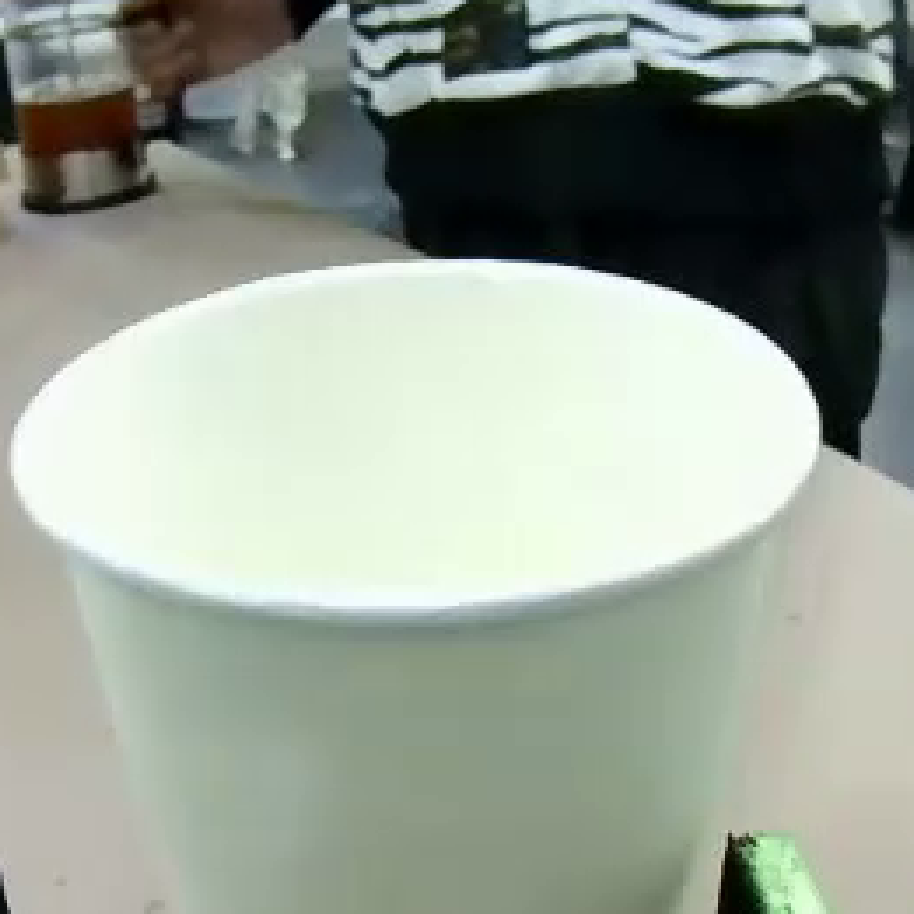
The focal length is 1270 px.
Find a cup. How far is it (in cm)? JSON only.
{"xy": [428, 772], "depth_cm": 11.5}
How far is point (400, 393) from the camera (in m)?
0.172
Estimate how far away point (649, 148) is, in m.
0.619
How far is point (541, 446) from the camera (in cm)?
16.8
